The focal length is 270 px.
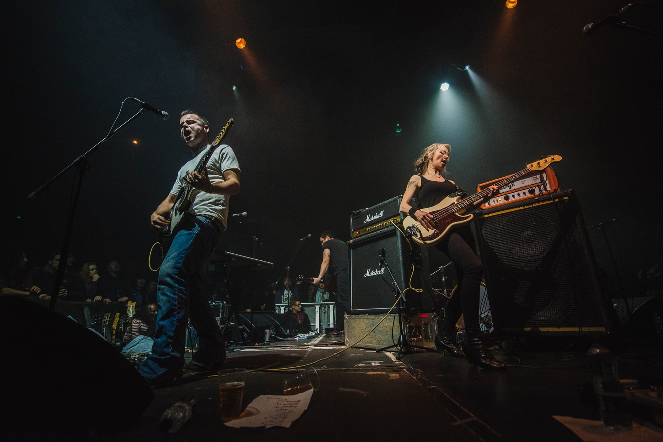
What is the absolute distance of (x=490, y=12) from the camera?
6023 millimetres

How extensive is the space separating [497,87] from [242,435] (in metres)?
8.71

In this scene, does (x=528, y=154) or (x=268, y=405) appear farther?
(x=528, y=154)

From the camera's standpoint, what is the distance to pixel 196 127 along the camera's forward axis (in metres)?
2.53

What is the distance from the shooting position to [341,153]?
9.12 m

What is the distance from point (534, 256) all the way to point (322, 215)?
8.95 m

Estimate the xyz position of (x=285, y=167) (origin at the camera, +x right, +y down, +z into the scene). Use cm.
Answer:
(-160, -188, 955)

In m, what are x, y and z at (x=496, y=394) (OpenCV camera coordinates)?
(0.77, 0.82, 1.28)

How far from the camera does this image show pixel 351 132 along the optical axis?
8516mm

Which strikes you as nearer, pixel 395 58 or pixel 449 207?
pixel 449 207

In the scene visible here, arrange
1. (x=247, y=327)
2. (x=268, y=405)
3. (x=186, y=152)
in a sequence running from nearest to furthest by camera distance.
(x=268, y=405) < (x=247, y=327) < (x=186, y=152)

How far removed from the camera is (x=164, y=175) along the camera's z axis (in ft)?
29.5

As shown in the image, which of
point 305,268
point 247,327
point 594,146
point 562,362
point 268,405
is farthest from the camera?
point 305,268

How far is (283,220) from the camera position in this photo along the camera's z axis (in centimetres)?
1201

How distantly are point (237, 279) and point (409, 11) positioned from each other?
6732mm

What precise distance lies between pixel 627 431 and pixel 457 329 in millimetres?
2367

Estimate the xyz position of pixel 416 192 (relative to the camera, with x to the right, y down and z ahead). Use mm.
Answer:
(927, -307, 2994)

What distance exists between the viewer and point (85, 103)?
6195 millimetres

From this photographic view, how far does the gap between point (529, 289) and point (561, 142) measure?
547 centimetres

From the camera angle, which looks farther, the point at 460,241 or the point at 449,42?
the point at 449,42

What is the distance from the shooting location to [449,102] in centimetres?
793

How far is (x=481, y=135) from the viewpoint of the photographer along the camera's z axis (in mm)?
7680

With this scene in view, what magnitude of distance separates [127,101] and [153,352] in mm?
7598
